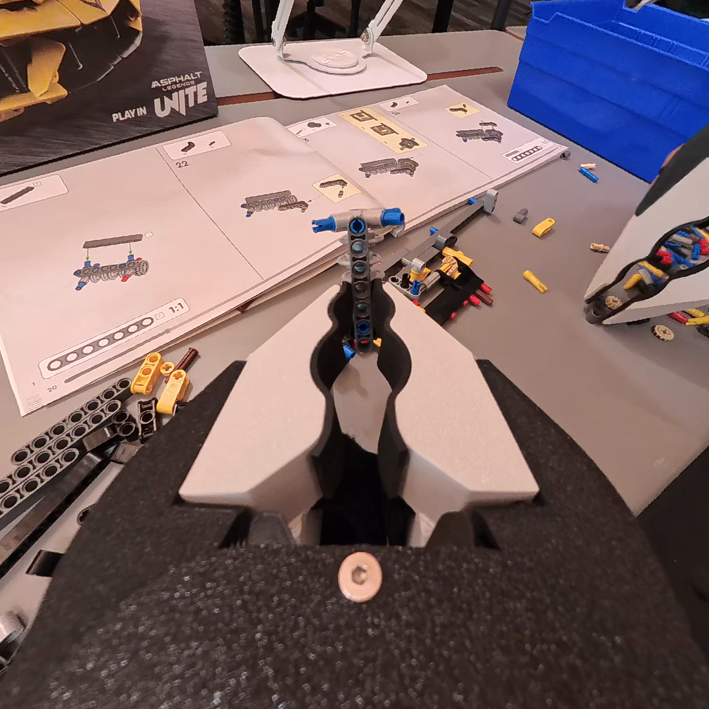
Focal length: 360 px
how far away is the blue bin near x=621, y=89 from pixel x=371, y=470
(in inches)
18
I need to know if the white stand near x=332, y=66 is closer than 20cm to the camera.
No
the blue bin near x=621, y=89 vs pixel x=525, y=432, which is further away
blue bin near x=621, y=89
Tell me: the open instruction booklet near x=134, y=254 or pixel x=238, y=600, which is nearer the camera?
pixel x=238, y=600
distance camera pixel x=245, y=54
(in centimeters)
45
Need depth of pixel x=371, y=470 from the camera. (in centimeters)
18
